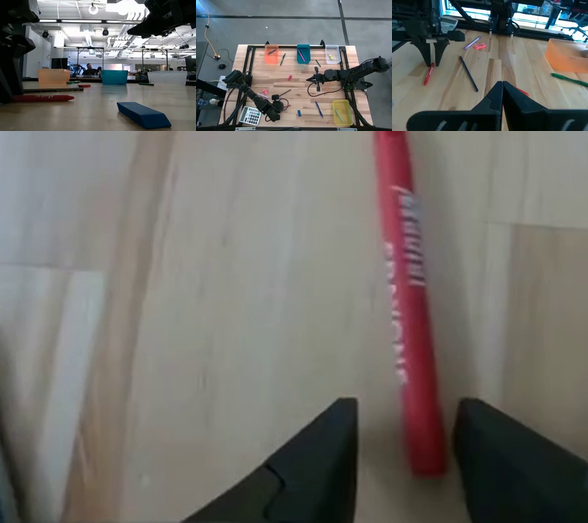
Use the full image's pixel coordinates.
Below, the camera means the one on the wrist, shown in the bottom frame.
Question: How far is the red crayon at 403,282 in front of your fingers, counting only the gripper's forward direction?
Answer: 1 centimetre

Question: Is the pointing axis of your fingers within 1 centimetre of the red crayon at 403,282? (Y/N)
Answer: N

